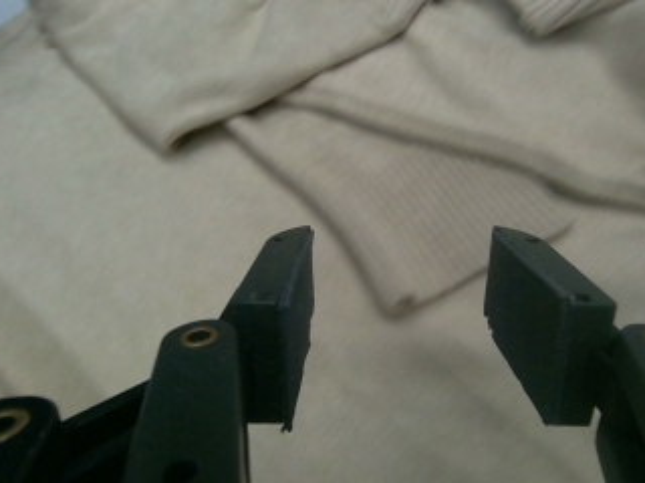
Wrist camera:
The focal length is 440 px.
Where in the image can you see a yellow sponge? This photo doesn't show any yellow sponge.
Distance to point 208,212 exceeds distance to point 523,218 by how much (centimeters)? 3.6 cm.
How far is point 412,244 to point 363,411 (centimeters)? 6.0 cm.
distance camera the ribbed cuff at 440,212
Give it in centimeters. 16.4 cm.
